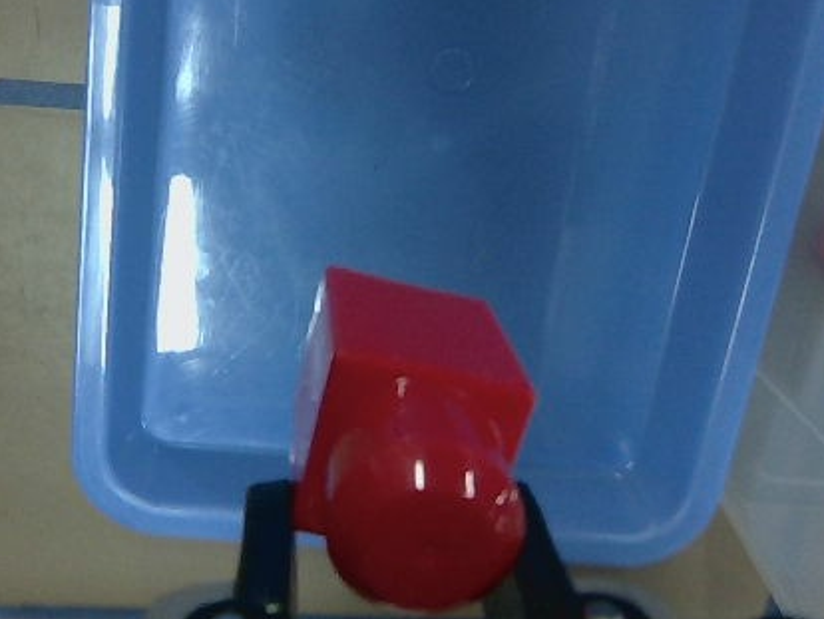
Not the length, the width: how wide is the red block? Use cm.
4 centimetres
